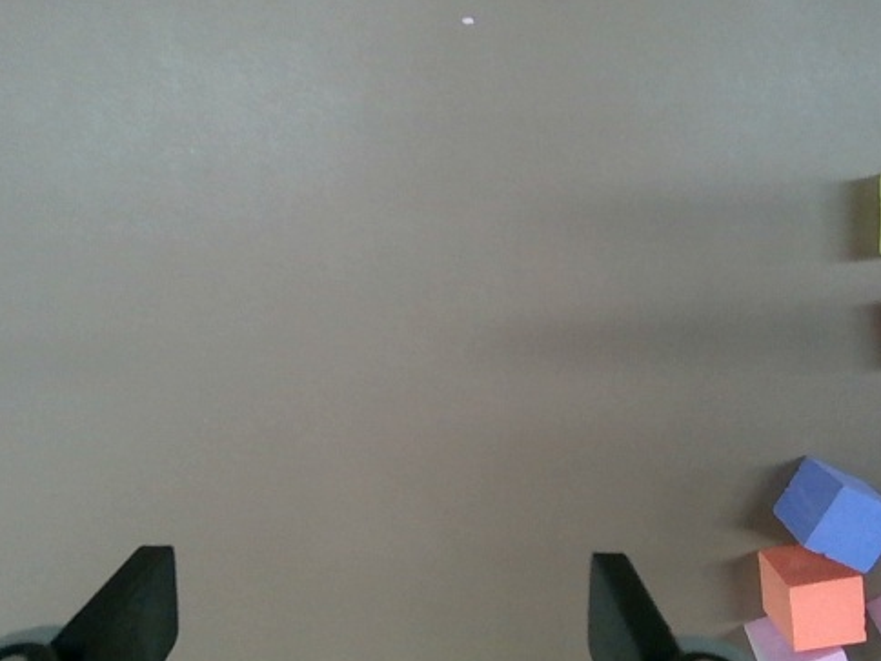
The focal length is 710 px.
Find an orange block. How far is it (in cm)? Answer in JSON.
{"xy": [812, 596], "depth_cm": 57.2}
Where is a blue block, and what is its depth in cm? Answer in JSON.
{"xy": [829, 508], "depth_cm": 55.1}
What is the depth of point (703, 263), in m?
0.566
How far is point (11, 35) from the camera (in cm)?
53.2
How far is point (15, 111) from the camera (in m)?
0.545
